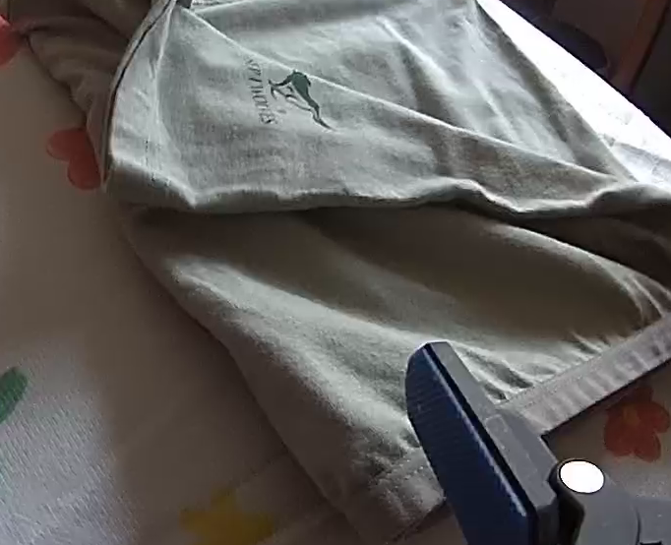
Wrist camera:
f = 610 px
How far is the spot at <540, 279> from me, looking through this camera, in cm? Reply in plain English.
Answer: The estimated depth of the spot at <540, 279> from the camera is 19.4 centimeters.
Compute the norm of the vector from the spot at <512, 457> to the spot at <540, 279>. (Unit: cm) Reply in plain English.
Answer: As the crow flies, the spot at <512, 457> to the spot at <540, 279> is 11.9 centimeters.
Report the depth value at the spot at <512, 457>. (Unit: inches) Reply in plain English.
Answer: Seen from the camera, the spot at <512, 457> lies at a depth of 3.3 inches.
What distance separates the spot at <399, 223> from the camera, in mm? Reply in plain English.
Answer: The distance from the camera to the spot at <399, 223> is 194 millimeters.
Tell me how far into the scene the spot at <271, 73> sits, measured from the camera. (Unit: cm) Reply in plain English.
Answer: The spot at <271, 73> lies at roughly 20.7 centimeters from the camera.
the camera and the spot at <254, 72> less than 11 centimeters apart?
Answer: No.
